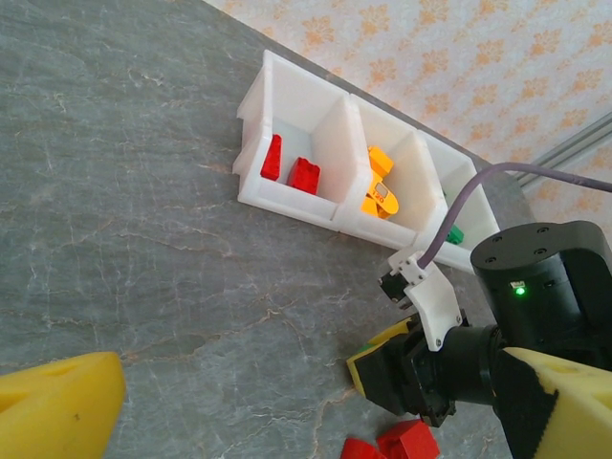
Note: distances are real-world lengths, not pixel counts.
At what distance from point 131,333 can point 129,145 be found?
180 mm

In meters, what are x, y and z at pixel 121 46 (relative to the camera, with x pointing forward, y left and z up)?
(0.416, 0.200, 0.206)

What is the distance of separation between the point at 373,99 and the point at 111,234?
1.769 ft

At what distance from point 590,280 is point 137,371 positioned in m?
0.290

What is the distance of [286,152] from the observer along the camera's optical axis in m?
0.471

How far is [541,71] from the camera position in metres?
0.702

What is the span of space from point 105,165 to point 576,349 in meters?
0.375

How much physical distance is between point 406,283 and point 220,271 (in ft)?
0.537

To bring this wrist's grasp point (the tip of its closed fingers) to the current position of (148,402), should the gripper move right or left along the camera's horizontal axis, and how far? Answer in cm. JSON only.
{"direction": "left", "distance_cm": 10.8}

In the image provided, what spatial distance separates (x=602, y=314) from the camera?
0.670 ft

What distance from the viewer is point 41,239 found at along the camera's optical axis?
0.903 ft

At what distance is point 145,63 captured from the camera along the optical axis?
1.388 feet

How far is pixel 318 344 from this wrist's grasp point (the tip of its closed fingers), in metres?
0.277

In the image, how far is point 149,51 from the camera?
43.6 cm

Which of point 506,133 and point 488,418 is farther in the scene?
point 506,133

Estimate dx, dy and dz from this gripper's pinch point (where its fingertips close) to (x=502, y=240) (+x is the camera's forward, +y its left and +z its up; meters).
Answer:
(0.151, -0.131, 0.028)

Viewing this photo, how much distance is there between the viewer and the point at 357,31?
2.050ft

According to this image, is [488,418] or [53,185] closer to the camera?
[53,185]

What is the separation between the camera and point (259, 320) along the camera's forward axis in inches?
13.35

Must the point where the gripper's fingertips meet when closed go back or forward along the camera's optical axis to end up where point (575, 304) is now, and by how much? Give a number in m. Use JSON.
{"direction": "forward", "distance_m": 0.115}

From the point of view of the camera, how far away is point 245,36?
1.848 feet

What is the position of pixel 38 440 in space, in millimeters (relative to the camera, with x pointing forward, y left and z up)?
(67, 47, -38)

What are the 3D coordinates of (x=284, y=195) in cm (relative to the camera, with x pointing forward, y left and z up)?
(37.7, 1.7, 3.5)

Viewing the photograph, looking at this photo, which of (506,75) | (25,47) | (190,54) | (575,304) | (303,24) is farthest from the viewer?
(506,75)

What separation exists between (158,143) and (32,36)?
6.04 inches

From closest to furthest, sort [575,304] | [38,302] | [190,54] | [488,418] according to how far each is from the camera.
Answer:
1. [575,304]
2. [38,302]
3. [488,418]
4. [190,54]

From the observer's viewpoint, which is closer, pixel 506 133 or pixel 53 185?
pixel 53 185
